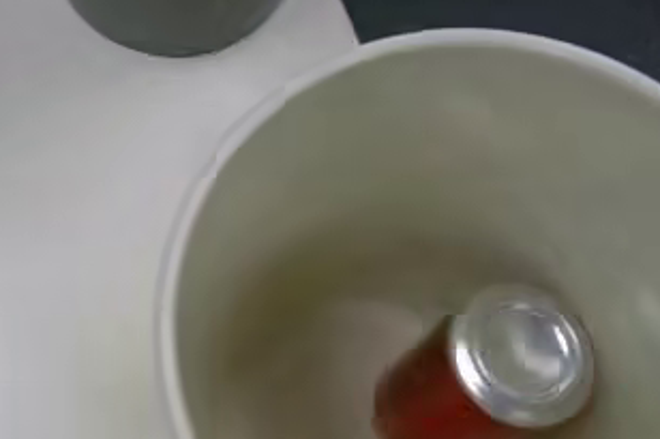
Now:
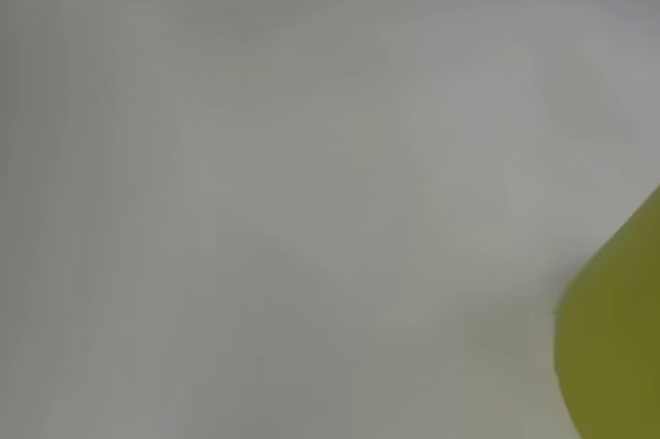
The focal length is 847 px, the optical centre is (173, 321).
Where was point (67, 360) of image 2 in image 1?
out of view
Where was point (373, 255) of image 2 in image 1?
[43, 390]
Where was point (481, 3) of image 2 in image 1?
[125, 101]
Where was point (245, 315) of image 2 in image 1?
out of view
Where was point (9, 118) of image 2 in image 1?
out of view
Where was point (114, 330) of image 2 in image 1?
out of view
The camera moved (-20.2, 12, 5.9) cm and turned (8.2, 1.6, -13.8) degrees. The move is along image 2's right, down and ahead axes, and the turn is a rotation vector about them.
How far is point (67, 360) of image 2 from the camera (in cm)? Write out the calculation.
Same point in image 1: out of view, so can't triangulate
Estimated depth ≈ 37.3 cm
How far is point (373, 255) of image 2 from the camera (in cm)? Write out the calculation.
Same point in image 1: (43, 390)
Lens distortion: small
With the camera's turn undone = (43, 390) rotated by (-8.2, -1.6, 13.8) degrees = (-12, 477)
Disparity in x = -12 - 373 = -385 px
Pixels from centre = -12 - 173 = -185 px
Depth = (focal length * move right - pixels from centre * move ahead) / disparity = (847 * (-20.2) - (-185) * 5.9) / (-385) = (-17109.4 - (-1091.5)) / (-385) = -16017.9 / (-385) = 41.6 cm
